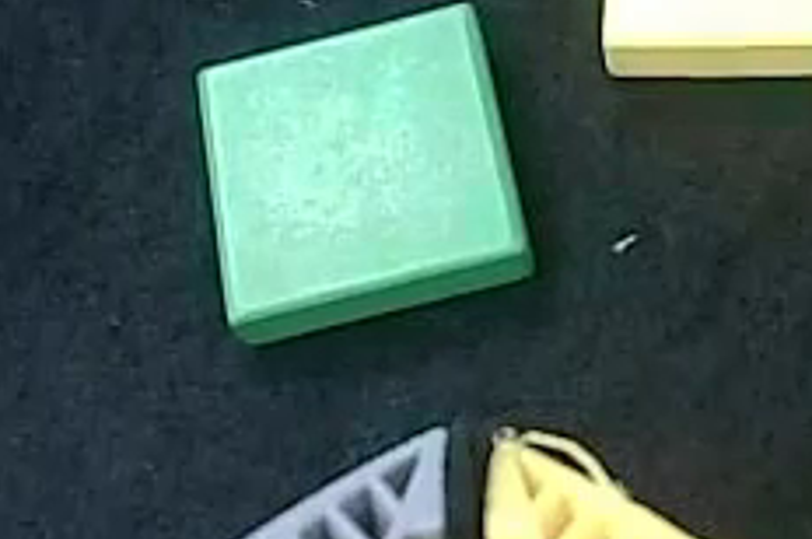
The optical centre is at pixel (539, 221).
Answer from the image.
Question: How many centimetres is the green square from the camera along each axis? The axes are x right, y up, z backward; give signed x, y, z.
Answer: (-2.0, 0.6, -18.5)

